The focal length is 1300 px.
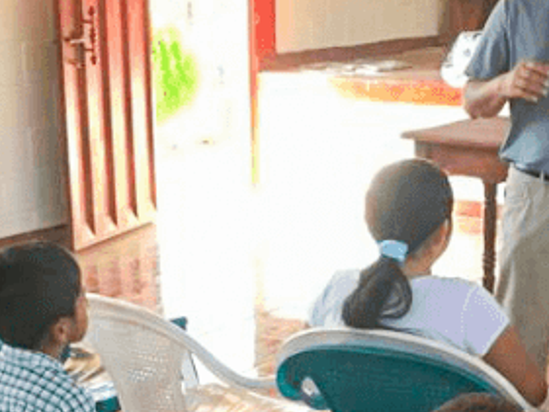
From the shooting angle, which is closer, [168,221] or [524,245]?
[524,245]

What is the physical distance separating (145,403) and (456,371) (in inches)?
30.3

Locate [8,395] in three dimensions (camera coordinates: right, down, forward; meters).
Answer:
(-0.41, 0.29, 2.00)

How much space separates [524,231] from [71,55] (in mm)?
3201

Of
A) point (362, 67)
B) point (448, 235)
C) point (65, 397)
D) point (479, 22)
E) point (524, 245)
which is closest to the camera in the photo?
point (65, 397)

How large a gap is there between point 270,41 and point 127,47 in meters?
1.22

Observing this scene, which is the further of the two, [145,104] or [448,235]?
[145,104]

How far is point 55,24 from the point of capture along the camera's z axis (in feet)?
19.8

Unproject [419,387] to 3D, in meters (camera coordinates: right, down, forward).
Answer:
(0.23, 0.29, 2.10)

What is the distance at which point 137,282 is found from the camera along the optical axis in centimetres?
551

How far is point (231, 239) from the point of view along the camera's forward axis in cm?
622

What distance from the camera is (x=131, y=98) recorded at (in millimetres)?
6365

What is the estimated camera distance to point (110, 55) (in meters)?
6.14

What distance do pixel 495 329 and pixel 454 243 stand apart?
3922mm

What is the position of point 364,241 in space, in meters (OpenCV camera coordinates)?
(0.43, 0.17, 6.17)

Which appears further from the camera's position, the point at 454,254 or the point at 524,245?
the point at 454,254

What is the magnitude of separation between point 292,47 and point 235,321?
2.86 meters

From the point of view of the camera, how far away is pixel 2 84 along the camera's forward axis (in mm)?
6010

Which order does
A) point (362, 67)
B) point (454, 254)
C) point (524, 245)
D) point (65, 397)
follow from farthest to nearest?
point (362, 67)
point (454, 254)
point (524, 245)
point (65, 397)

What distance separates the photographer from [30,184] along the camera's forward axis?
6223mm

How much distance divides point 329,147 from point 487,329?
15.5 ft

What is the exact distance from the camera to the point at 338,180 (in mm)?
6913

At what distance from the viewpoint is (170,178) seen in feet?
25.9
